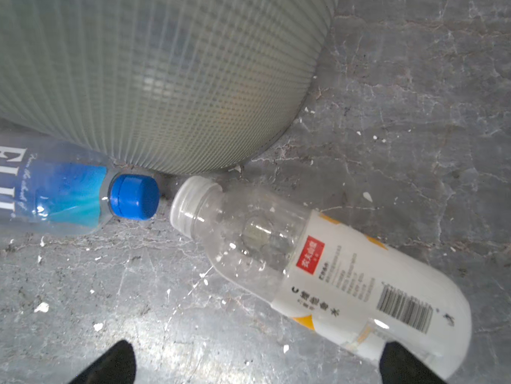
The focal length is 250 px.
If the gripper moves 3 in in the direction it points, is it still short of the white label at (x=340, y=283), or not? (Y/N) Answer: N
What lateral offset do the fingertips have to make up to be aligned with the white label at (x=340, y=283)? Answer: 1.6 in to the right
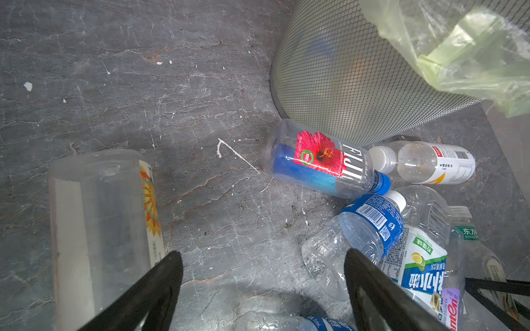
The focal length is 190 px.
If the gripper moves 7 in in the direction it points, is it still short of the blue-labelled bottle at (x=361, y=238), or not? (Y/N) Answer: N
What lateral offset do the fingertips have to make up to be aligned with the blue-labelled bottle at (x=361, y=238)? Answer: 4.1 in to the right
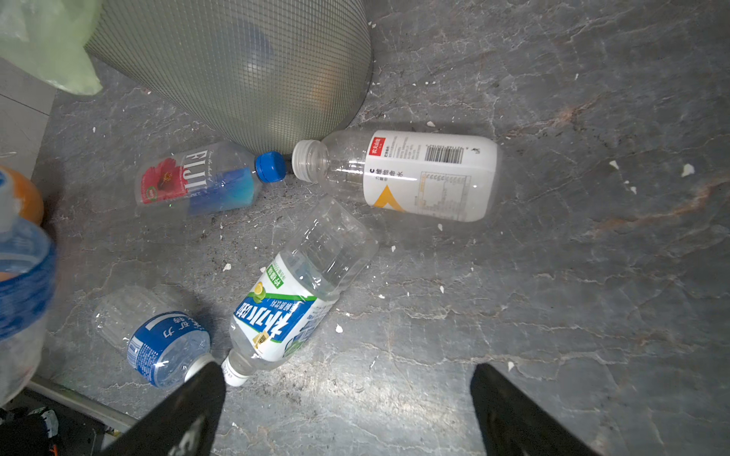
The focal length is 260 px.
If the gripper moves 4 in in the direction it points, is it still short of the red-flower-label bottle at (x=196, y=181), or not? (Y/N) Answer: Y
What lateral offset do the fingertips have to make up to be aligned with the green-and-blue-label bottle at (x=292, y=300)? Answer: 2.1 in to the left
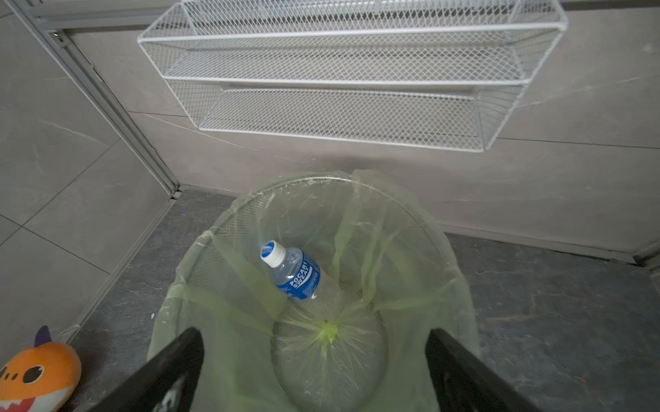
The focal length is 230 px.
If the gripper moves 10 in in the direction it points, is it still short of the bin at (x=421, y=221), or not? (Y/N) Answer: N
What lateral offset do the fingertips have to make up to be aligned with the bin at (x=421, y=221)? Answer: 4.2 in to the right
